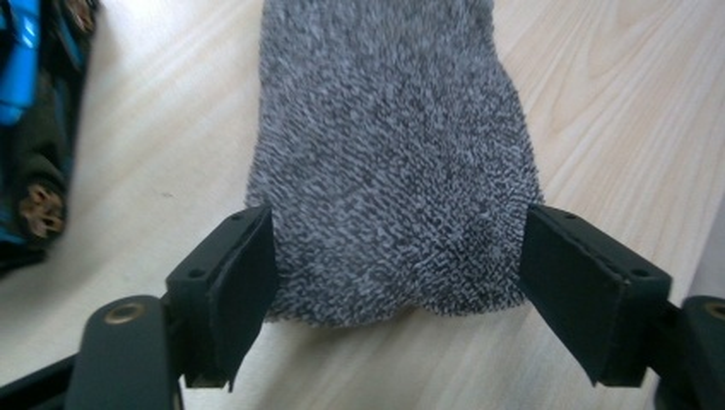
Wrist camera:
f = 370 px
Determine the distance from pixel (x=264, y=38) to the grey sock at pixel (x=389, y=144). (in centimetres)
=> The distance is about 8.2cm.
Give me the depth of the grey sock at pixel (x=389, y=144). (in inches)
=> Somewhere near 4.8in.
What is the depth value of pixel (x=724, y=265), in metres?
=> I'd estimate 0.144m.
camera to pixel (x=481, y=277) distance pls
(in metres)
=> The camera is 0.104m from pixel (x=481, y=277).
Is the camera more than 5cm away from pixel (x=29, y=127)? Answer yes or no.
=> yes
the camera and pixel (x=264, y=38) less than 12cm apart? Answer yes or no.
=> no
